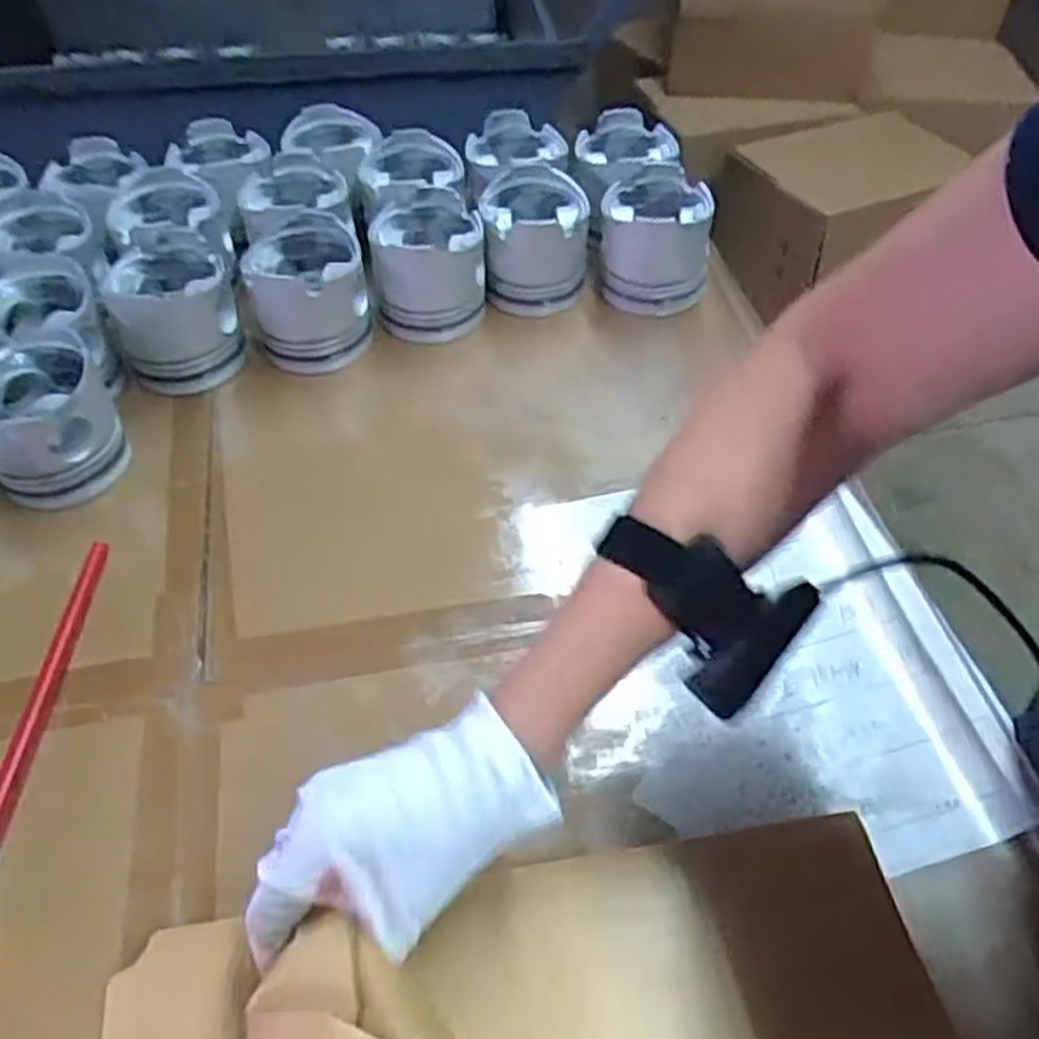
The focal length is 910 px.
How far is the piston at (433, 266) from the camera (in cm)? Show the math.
Edges: (431, 188), (431, 343)
True size ≈ 13.2 cm
Size in the image = 343 − 188 = 155 px
Depth = focal length × true size ÷ size in the image = 910 × 13.2 ÷ 155 = 77.5 cm
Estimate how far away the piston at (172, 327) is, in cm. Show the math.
Edges: (172, 243), (172, 395)
True size ≈ 12.4 cm
Size in the image = 395 − 243 = 152 px
Depth = focal length × true size ÷ size in the image = 910 × 12.4 ÷ 152 = 74.2 cm
